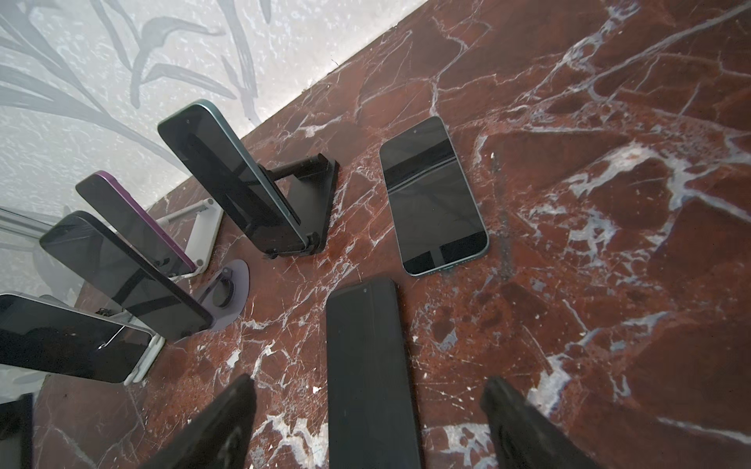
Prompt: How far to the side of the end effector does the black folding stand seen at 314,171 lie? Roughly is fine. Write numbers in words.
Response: sixty millimetres left

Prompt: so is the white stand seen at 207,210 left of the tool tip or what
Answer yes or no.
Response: yes

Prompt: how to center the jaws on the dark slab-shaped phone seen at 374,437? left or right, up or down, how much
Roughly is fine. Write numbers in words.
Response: eight millimetres right, then one hundred fifteen millimetres down

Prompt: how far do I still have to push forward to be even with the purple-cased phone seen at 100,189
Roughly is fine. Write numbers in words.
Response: two hundred thirty-five millimetres

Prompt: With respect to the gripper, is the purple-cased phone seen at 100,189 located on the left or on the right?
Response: left

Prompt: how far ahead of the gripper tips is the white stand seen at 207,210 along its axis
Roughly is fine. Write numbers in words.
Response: three hundred thirty-seven millimetres

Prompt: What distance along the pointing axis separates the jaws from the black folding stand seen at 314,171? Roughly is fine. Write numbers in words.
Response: two hundred sixty-five millimetres

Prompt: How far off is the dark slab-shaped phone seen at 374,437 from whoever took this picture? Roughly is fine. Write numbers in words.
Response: one hundred eighty-six millimetres

